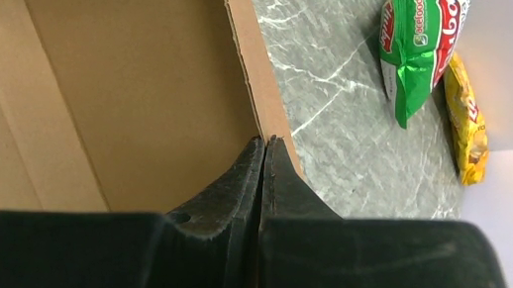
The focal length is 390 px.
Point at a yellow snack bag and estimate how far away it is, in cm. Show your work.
Pixel: (467, 130)
Opposite edges: (456, 53), (477, 182)
Size in pixels = sqrt((477 - 456)^2 + (182 - 53)^2) = 131 px
Physical size ≈ 22.3 cm
Depth = focal length * physical size / size in pixels = 390 * 22.3 / 131 = 66.4 cm
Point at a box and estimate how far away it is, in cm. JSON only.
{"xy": [114, 73], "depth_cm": 19.6}
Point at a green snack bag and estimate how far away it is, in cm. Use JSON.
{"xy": [424, 12], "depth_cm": 41.8}
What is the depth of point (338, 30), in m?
0.45
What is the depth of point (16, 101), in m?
0.20
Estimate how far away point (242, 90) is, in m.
0.17
